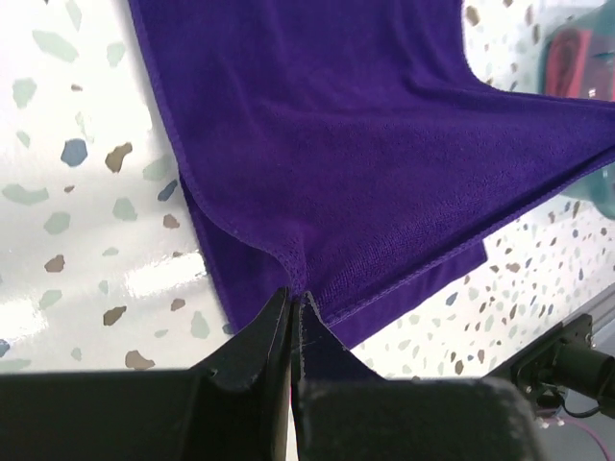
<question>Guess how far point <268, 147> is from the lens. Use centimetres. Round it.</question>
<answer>25</answer>
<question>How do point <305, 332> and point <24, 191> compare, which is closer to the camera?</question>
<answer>point <305, 332></answer>
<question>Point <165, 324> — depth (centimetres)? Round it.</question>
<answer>25</answer>
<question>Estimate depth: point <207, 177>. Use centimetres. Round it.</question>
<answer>24</answer>
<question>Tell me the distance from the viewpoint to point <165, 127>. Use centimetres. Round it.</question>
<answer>23</answer>
